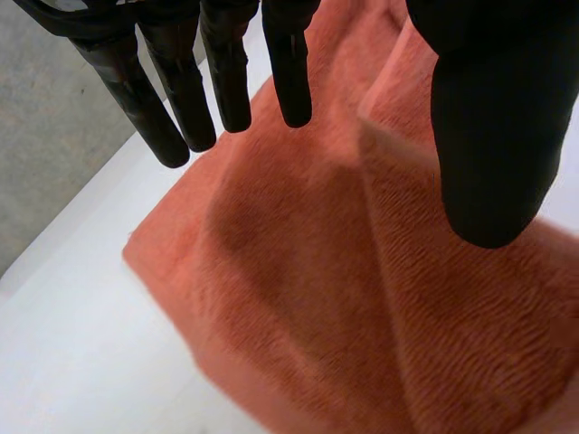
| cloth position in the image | (344,298) |
